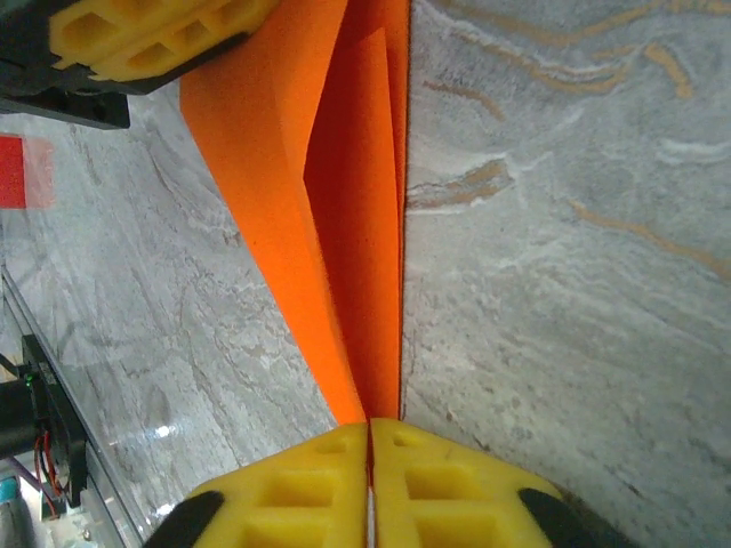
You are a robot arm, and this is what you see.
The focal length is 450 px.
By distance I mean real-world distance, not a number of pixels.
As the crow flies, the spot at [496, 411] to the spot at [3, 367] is 0.53 m.
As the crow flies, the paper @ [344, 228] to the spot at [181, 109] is 0.09 m.
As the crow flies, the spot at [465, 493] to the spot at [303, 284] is 0.06 m.
